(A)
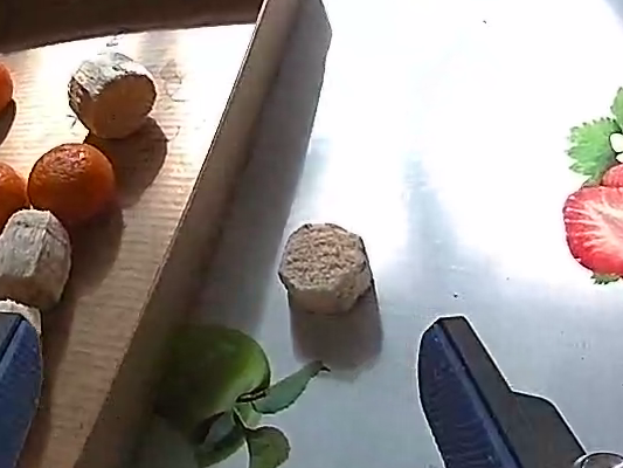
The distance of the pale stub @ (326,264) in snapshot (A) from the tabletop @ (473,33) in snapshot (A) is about 12.6 cm.
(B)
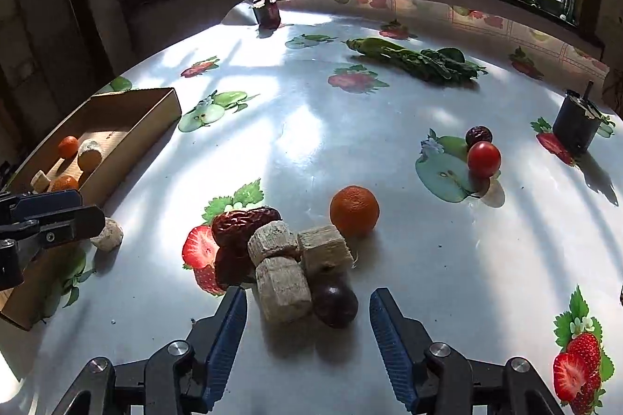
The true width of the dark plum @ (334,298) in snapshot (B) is 2.2 cm.
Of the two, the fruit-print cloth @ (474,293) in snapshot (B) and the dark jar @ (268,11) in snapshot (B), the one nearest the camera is the fruit-print cloth.
